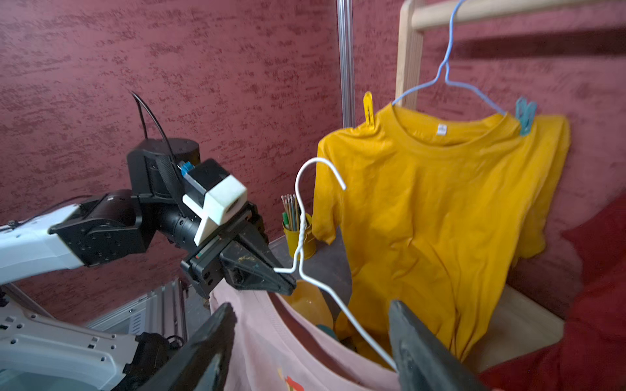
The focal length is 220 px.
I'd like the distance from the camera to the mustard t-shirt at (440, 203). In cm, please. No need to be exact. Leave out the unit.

44

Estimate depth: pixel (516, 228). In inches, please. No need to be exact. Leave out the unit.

15

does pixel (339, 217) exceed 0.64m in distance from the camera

nope

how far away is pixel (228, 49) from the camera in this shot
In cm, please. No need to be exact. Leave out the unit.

56

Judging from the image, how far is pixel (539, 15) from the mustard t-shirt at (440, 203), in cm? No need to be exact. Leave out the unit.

32

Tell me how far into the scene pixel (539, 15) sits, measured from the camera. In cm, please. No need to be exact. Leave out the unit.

35

